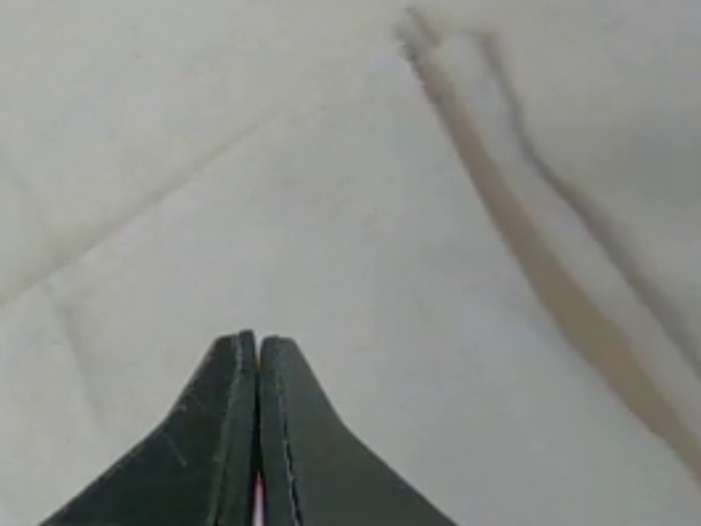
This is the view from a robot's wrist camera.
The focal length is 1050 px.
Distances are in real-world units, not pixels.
range point (590, 290) to point (211, 158) - 0.09 metres
nearest to cam (point (386, 213)|point (325, 487)) - point (325, 487)
distance camera to point (641, 264) - 0.19 metres
point (590, 290) range from camera - 0.20 metres
point (386, 213) distance from point (30, 322) - 0.11 metres
